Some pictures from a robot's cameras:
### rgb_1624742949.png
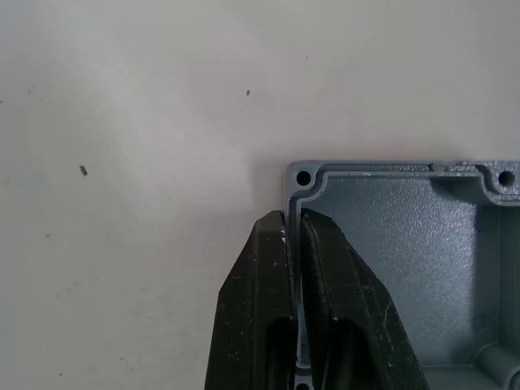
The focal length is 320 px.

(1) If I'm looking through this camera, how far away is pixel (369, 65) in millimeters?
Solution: 102
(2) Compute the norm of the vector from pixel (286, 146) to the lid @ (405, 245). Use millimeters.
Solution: 48
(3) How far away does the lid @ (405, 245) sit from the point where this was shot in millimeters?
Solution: 99
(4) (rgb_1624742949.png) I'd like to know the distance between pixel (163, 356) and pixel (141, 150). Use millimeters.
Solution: 68
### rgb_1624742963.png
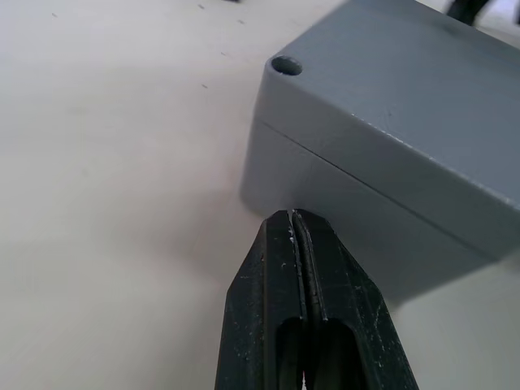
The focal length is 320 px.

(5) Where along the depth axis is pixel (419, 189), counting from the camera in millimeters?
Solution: 69
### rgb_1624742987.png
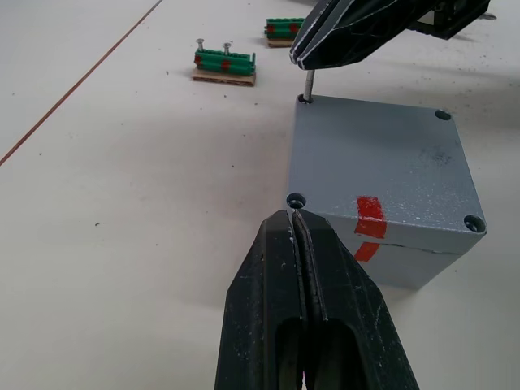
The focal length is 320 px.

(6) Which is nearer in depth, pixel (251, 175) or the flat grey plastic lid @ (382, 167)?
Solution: flat grey plastic lid @ (382, 167)
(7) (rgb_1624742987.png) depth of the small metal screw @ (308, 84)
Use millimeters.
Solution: 149
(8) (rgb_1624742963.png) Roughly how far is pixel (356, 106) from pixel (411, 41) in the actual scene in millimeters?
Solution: 38
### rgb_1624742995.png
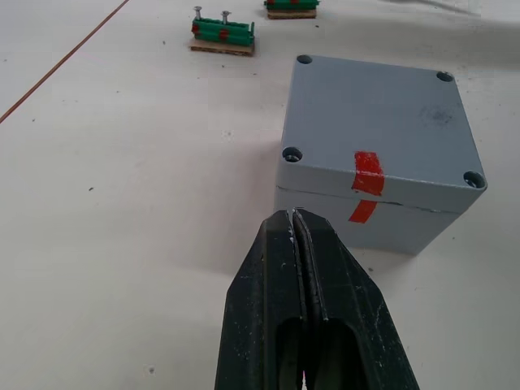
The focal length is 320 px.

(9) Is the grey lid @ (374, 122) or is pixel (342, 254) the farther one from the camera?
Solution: grey lid @ (374, 122)
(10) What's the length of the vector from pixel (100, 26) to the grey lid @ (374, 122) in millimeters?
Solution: 247
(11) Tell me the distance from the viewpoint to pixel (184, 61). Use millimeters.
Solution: 236
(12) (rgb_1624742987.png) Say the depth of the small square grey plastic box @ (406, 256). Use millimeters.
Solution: 133
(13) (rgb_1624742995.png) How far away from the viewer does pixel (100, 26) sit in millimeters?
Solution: 262
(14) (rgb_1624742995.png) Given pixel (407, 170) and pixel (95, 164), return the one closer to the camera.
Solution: pixel (407, 170)
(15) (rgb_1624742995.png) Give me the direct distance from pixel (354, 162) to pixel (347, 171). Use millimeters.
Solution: 5
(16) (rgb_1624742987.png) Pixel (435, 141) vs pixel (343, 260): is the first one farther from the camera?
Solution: Yes
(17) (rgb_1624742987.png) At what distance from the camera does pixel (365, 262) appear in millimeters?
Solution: 141
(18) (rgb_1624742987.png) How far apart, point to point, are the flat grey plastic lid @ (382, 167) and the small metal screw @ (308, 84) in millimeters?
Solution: 52
